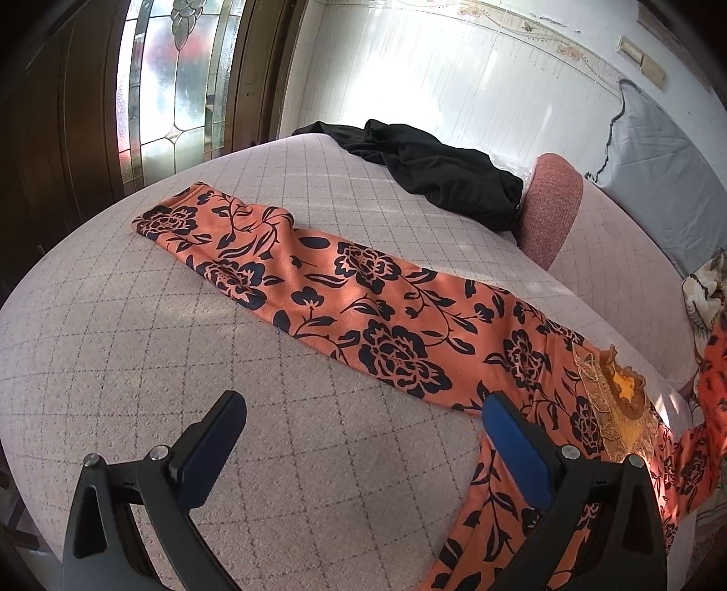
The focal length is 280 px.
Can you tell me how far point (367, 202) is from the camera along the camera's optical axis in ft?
1.251

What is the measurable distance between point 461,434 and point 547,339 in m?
0.178

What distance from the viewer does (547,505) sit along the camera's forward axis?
0.169 feet

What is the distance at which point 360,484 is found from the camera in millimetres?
143

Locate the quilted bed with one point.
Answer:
(182,364)

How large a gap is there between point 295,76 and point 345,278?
93.7 cm

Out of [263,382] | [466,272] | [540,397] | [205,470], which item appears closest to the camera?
[205,470]

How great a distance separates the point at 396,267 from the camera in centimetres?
27.9

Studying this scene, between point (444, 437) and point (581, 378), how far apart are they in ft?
0.722

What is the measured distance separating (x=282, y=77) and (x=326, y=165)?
2.017 feet

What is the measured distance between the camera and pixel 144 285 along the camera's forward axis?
189 mm

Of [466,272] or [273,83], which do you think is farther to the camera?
[273,83]

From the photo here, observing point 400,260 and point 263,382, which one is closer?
point 263,382

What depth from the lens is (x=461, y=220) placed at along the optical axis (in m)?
0.415

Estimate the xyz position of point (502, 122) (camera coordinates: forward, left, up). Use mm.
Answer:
(570, -388, 529)

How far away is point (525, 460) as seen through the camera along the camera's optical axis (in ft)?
0.230

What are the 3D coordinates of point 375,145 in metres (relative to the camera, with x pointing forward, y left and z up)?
(0.497, -0.026, 0.340)

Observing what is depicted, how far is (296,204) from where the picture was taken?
0.333 metres
